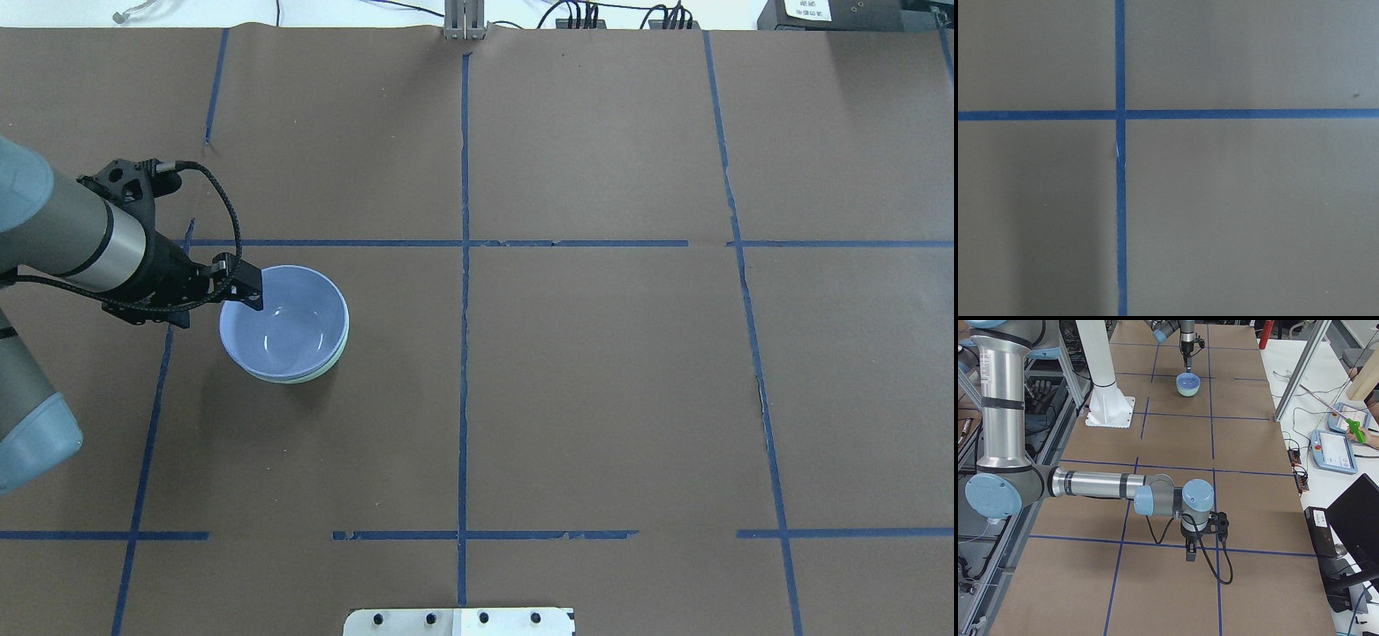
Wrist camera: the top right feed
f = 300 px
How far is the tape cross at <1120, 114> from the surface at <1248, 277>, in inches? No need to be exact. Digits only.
9
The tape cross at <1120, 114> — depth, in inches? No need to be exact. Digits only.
12
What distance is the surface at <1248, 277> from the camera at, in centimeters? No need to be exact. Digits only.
33
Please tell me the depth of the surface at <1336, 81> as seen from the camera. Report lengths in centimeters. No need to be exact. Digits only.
33
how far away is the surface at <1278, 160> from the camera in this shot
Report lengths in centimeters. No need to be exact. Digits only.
33
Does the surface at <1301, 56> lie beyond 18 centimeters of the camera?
yes
